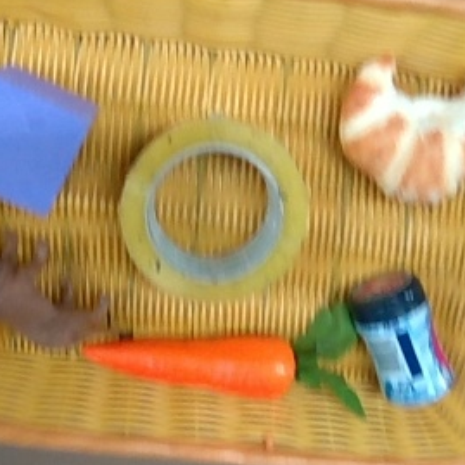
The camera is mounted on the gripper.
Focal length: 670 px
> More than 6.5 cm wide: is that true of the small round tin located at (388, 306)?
nope
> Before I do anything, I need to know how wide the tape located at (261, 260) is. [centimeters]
It's about 11.2 cm across.
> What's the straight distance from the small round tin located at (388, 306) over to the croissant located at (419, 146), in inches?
Around 4.0 in, point to point.
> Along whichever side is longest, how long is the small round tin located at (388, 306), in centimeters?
I make the small round tin located at (388, 306) about 8.8 cm.
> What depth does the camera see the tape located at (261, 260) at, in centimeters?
About 40.7 cm from the camera.
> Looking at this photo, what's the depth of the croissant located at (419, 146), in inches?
Somewhere near 15.2 in.
